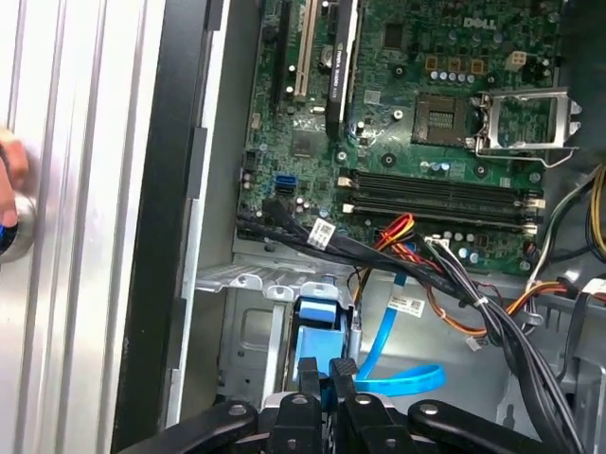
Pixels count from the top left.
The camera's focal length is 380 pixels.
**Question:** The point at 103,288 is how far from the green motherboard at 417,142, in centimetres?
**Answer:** 30.8

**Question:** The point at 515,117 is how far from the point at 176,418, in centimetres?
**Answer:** 32.0

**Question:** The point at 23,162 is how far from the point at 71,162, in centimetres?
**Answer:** 3.8

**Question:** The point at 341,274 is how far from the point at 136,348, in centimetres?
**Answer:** 17.2

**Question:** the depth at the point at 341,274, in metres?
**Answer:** 0.298

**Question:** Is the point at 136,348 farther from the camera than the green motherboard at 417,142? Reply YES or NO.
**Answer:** NO

